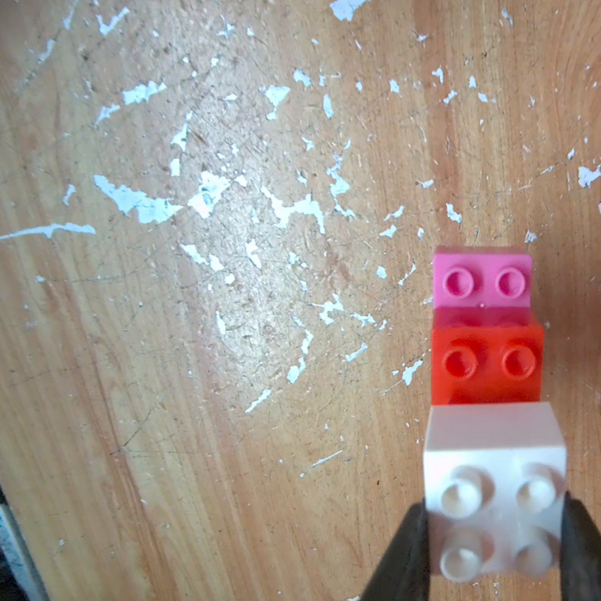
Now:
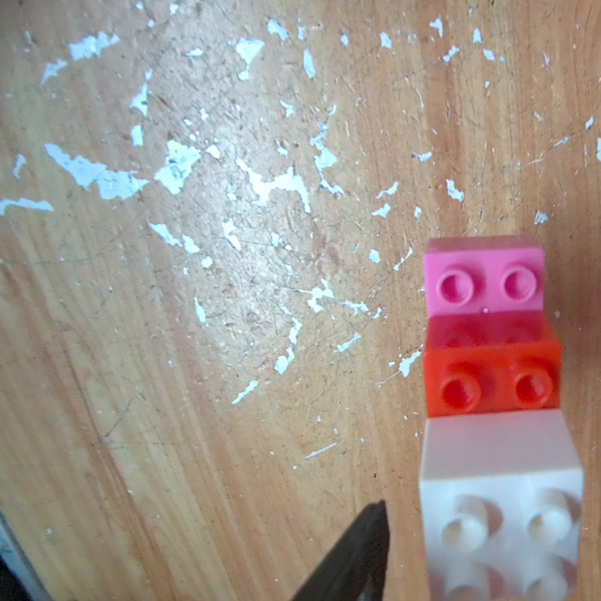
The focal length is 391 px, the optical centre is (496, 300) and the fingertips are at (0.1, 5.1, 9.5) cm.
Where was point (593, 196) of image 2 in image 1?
[577, 217]
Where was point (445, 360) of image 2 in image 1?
[448, 338]
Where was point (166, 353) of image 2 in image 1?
[187, 364]
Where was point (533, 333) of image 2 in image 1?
[522, 321]
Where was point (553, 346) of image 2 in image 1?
[538, 331]
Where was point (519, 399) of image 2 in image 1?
[508, 372]
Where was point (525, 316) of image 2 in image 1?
[515, 311]
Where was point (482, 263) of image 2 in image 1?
[480, 264]
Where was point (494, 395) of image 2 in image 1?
[487, 368]
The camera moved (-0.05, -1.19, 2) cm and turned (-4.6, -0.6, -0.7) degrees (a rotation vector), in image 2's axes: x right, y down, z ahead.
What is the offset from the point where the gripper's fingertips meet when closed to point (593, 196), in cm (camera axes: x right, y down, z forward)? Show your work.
Same point in image 1: (577, 217)
Lens distortion: small
Without the rotation = (577, 217) rotated by (4.6, 0.6, 0.7) degrees = (584, 184)
Shift in y = 184 - 196 = -12 px
Pixels from centre = 184 - 300 = -116 px
Depth = (focal length * move down - pixels from centre * move ahead) / shift = (391 * (-1.19) - (-116) * 2) / (-12) = (-465.29 - (-232)) / (-12) = -233.29 / (-12) = 19.4 cm
Right of the camera ≈ 4.8 cm
Down from the camera ≈ -4.8 cm
Offset = (right, down, depth) - fingertips = (4.8, -4.8, 19.4) - (0.1, 5.1, 9.5) = (4.7, -9.9, 9.9) cm
Between the fingers? no
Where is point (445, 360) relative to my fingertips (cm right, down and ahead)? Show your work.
Same point in image 1: (448, 338)
Lens distortion: small
Without the rotation = (448, 338) rotated by (4.6, 0.6, 0.7) degrees = (452, 306)
Shift in y = 306 - 360 = -54 px
Pixels from centre = 306 - 300 = 6 px
Depth = (focal length * move down - pixels from centre * move ahead) / shift = (391 * (-1.19) - 6 * 2) / (-54) = (-465.29 - 12) / (-54) = -477.29 / (-54) = 8.8 cm
Right of the camera = (x - centre x) * depth / focal length = (445 - 496) * 8.8 / 391 = -1.1 cm
Down from the camera = (y - centre y) * depth / focal length = (360 - 300) * 8.8 / 391 = 1.4 cm
Offset = (right, down, depth) - fingertips = (-1.1, 1.4, 8.8) - (0.1, 5.1, 9.5) = (-1.2, -3.7, -0.7) cm
Between the fingers? no
